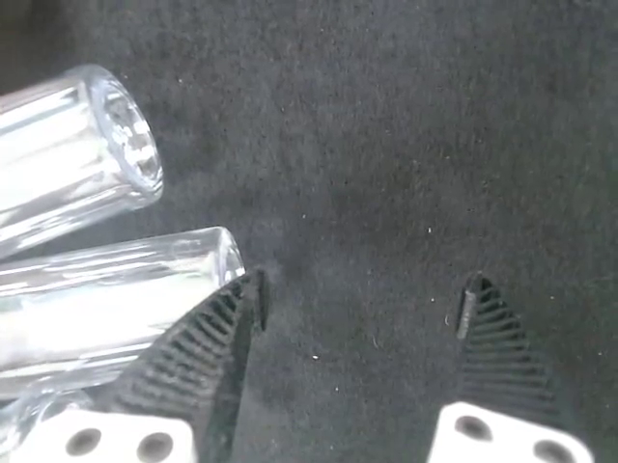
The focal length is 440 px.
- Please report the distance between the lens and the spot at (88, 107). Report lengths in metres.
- 0.129 metres
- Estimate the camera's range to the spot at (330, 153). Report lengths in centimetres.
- 15.3 centimetres
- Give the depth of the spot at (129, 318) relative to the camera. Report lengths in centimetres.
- 14.6 centimetres
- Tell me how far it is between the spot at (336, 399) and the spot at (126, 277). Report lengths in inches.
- 3.5 inches
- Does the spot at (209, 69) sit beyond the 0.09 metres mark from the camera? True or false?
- True
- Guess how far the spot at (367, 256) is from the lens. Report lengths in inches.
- 6.2 inches
